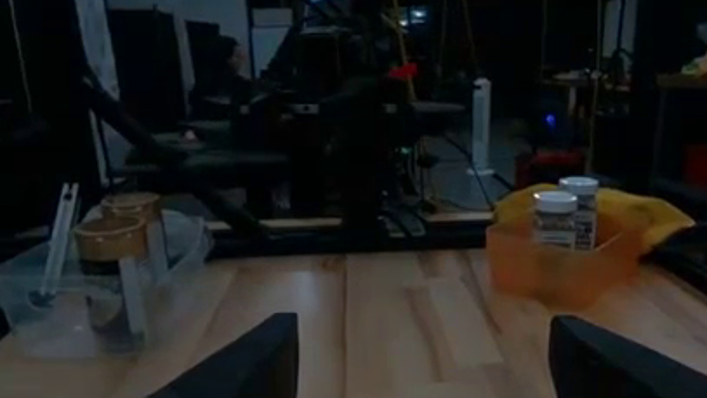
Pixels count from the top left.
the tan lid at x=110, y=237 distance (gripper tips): 0.44 m
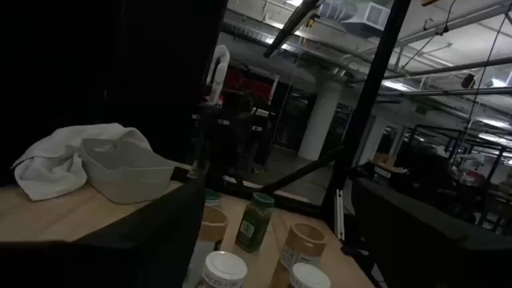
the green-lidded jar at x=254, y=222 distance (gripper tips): 0.41 m
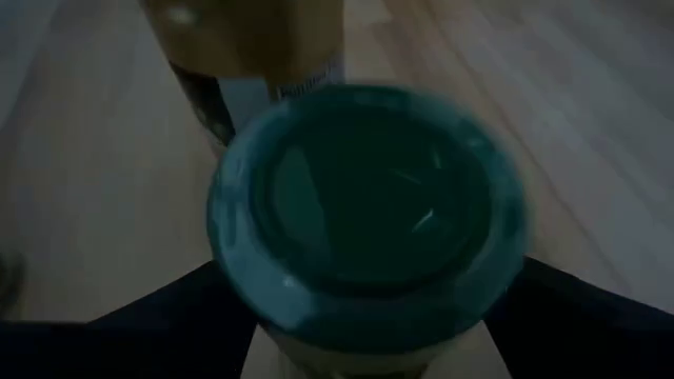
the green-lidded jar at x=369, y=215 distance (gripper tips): 0.05 m
